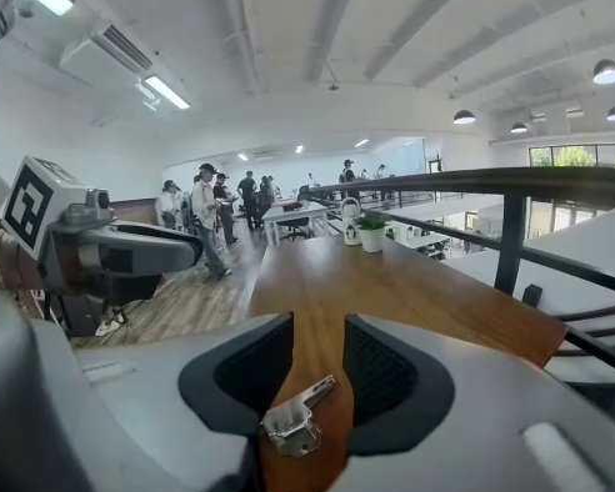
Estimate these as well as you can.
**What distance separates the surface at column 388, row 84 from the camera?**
10.4 feet

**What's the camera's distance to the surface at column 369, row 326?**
0.3 feet

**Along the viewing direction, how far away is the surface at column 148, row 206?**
11.8 feet

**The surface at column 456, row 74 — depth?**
7.9 feet

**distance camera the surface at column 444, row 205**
13.9 feet

